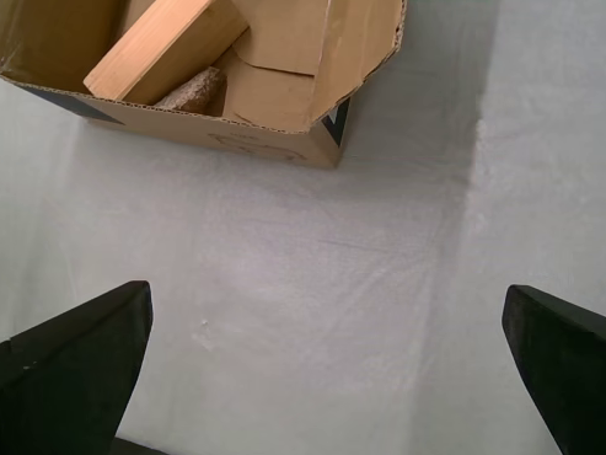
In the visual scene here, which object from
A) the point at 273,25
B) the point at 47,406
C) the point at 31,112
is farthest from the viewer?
the point at 31,112

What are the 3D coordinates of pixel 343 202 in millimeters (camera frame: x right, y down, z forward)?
(31, -19, 368)

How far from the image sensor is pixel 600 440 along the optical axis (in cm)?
8.1

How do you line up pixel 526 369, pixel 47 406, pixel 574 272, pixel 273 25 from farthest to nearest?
pixel 273 25, pixel 574 272, pixel 526 369, pixel 47 406

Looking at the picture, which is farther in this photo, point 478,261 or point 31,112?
point 31,112

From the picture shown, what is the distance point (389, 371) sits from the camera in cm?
34.6

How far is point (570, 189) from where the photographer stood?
13.25 inches

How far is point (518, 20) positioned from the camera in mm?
356

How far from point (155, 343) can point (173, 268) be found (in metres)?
0.063

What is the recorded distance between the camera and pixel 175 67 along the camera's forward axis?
0.364 m

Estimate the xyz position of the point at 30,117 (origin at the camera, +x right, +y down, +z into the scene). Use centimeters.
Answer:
(-26.2, -10.6, 44.4)

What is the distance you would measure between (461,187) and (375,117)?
0.084 meters

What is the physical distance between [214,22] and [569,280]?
316 millimetres

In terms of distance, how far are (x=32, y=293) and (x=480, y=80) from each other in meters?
0.417

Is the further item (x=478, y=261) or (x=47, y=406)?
(x=478, y=261)

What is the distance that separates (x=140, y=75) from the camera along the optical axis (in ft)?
1.137

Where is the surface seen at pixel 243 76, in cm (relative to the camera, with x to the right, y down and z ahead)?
(-4.9, -12.6, 39.3)

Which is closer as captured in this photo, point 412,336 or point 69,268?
point 412,336

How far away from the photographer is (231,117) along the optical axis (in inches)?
15.48

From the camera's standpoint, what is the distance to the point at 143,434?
381mm

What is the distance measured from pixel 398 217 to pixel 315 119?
12.9cm

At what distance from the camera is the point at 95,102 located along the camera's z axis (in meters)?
0.324

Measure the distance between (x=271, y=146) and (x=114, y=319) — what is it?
0.834ft
